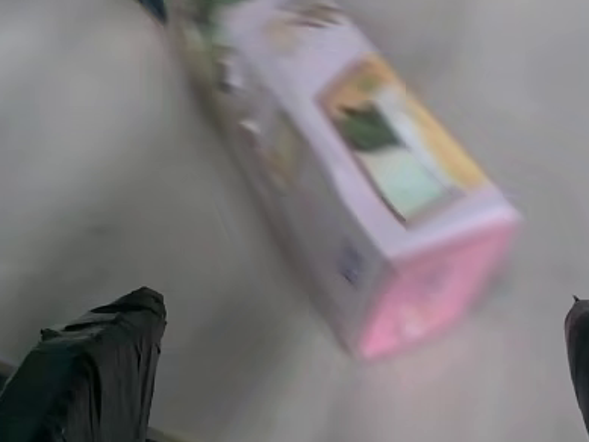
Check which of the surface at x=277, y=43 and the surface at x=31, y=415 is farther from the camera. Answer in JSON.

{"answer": "surface at x=277, y=43"}

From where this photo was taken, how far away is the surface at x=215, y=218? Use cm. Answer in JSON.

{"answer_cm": 21.8}

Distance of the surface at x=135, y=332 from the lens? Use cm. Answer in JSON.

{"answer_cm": 8.7}

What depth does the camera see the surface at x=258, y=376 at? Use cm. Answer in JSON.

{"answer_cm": 18.4}

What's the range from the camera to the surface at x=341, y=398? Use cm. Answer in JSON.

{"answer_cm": 18.2}

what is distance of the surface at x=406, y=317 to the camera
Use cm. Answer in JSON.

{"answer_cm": 18.1}

